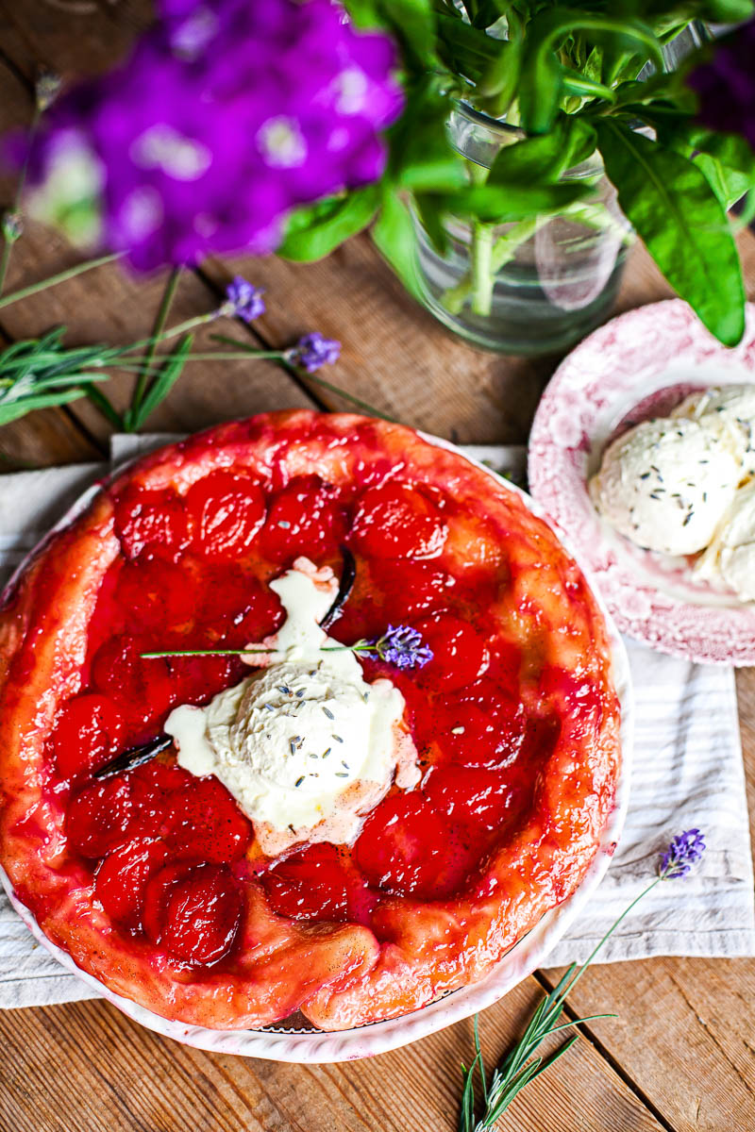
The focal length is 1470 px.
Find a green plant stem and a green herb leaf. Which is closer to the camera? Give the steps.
Green plant stem: at (154, 341), depth ≈ 71.5 cm
Green herb leaf: at (679, 225), depth ≈ 49.9 cm
Depths: 49.9 < 71.5
Closer: green herb leaf
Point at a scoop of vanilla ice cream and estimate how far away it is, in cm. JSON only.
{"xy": [301, 729], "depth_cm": 59.6}
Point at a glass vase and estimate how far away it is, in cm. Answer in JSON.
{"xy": [523, 257], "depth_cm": 65.9}
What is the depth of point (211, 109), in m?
0.395
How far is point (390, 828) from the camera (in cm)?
61.7
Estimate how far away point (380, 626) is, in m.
0.640
